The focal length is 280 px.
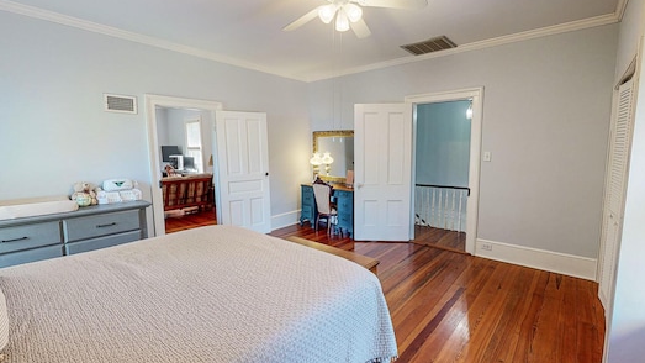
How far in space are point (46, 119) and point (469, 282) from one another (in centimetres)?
428

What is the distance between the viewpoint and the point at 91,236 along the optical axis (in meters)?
2.69

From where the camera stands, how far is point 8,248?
7.76 feet

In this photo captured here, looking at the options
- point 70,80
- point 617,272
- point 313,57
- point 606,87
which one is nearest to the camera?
point 617,272

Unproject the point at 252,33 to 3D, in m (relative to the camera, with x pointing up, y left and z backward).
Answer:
(1.57, 0.72, -3.03)

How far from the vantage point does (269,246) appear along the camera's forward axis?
6.11 feet

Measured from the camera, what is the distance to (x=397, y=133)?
378cm

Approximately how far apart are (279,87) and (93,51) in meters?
2.27

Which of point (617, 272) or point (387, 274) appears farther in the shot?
point (387, 274)

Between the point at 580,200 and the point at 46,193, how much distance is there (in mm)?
5123

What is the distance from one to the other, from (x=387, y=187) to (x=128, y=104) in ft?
10.5

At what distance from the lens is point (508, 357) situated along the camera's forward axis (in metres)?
1.74

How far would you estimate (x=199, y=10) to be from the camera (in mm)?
2542

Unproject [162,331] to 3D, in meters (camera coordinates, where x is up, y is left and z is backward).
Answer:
(-0.52, 0.55, -1.04)

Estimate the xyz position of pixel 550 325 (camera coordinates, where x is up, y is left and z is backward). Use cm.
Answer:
(-109, -174, -200)

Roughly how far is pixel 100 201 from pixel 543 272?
4.53m

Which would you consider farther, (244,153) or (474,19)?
(244,153)

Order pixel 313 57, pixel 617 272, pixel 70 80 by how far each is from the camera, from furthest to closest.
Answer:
pixel 313 57 → pixel 70 80 → pixel 617 272

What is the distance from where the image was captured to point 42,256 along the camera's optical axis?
2483mm

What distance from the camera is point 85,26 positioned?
287cm

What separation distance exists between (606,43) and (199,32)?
396 cm

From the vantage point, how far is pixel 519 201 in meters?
2.97

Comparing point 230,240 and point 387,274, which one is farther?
point 387,274
